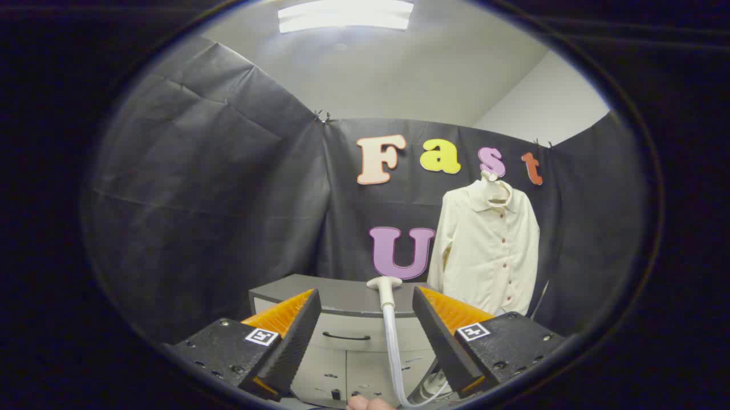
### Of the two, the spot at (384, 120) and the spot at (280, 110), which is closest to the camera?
the spot at (280, 110)

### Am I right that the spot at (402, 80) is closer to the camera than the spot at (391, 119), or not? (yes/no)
no

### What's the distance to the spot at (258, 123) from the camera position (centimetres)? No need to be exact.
52 centimeters

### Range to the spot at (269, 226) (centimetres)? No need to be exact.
60 centimeters

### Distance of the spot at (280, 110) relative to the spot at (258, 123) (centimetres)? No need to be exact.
17 centimeters

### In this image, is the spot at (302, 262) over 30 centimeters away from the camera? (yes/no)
yes

